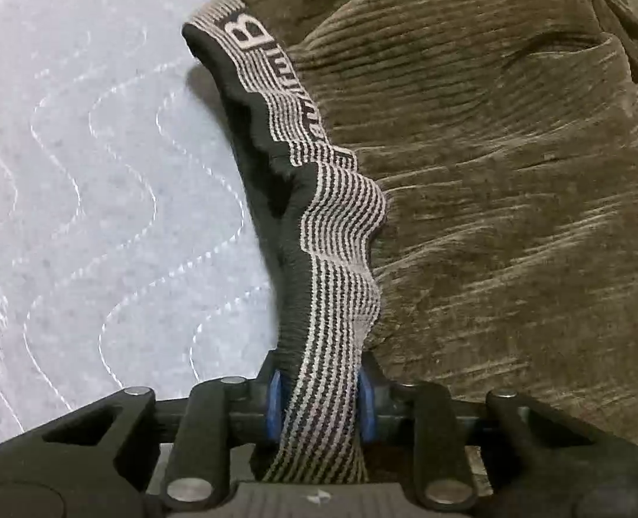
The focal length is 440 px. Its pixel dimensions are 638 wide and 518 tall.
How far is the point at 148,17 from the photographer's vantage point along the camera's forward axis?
1.055ft

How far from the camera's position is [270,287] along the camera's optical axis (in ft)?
0.79

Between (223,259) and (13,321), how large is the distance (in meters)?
0.14

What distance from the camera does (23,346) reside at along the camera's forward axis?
0.713 ft

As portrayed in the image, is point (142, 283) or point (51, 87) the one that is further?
point (51, 87)

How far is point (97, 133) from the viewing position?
275 millimetres

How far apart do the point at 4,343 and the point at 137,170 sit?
0.14 meters

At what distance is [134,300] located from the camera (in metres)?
0.23

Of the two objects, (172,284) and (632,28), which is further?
(632,28)

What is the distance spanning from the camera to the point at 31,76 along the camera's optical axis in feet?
0.96

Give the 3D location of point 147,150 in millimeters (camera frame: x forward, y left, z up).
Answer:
(272, 115, 73)

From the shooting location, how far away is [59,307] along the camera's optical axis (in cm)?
22.8

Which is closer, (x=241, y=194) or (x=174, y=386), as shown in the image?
(x=174, y=386)

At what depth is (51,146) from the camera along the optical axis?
0.27 meters

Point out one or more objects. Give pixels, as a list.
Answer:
- waistband [333,239]
- pants [510,192]

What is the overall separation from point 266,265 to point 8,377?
0.17m

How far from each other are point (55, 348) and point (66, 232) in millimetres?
75

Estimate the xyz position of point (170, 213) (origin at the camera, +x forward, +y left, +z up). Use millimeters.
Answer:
(256, 90, 27)
